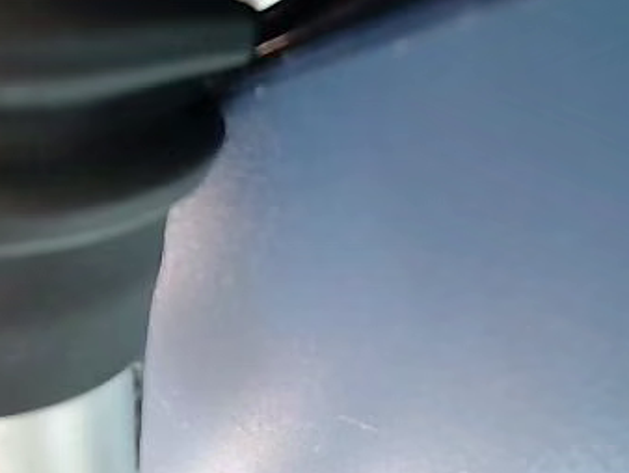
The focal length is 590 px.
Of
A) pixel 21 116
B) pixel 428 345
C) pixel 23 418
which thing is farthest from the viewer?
pixel 428 345

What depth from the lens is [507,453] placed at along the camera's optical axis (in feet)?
0.397

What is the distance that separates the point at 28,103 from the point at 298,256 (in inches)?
2.39

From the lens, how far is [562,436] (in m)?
0.112

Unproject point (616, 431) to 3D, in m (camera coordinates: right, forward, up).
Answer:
(0.054, 0.107, -0.035)

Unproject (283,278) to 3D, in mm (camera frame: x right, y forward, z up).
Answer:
(-6, 119, -9)

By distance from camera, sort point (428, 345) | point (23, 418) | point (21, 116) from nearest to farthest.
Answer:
point (21, 116) < point (23, 418) < point (428, 345)

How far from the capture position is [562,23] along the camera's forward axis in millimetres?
77

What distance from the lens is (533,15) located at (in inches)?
3.07

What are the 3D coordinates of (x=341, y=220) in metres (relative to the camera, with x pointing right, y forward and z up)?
(0.005, 0.106, 0.003)

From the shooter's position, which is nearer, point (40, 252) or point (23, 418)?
point (40, 252)

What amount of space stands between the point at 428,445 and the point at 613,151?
0.075m

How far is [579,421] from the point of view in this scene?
108 mm

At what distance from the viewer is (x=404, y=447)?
0.134m

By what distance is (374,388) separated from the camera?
12.7 centimetres

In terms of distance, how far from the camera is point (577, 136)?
0.276ft

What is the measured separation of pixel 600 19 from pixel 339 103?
0.034 meters

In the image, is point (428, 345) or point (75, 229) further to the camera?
point (428, 345)

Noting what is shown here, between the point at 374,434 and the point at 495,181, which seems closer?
the point at 495,181

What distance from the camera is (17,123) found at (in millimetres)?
65

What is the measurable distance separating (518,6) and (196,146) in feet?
0.138

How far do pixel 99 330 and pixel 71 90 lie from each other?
3.5 centimetres
